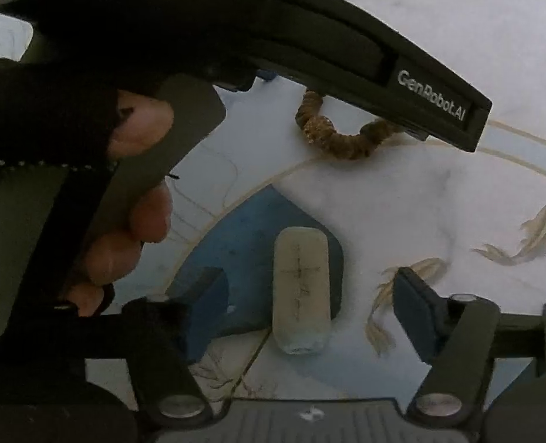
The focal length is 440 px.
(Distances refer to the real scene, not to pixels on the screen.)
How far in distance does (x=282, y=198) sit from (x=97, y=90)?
0.133m

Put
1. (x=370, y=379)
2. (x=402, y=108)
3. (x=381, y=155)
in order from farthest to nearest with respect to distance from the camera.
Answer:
(x=381, y=155), (x=370, y=379), (x=402, y=108)

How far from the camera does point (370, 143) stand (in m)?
0.214

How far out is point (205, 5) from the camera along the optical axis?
0.289 ft

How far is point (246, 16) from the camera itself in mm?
97

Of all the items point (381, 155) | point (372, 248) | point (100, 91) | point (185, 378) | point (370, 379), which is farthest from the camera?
point (381, 155)

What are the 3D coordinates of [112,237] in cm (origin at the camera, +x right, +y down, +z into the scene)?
(-5.3, 0.6, 13.9)

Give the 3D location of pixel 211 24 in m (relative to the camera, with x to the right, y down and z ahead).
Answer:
(-0.015, -0.044, 0.092)

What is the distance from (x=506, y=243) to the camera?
7.28 inches

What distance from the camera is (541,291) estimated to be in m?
0.171

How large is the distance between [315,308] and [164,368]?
0.106 m

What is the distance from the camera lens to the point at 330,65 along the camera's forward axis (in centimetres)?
10.3

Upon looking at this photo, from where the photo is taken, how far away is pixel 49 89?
80 millimetres

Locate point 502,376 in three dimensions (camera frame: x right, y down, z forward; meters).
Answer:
(0.084, 0.061, 0.143)

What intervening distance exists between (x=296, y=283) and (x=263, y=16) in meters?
0.108

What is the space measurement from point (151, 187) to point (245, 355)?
0.266 feet

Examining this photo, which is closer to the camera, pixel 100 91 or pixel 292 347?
pixel 100 91

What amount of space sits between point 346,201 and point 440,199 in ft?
0.152

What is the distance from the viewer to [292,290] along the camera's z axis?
0.575 ft

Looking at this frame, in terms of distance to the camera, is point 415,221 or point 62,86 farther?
point 415,221

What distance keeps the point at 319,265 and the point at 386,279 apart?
0.033 metres

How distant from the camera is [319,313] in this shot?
0.552ft

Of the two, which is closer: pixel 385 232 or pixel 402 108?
pixel 402 108
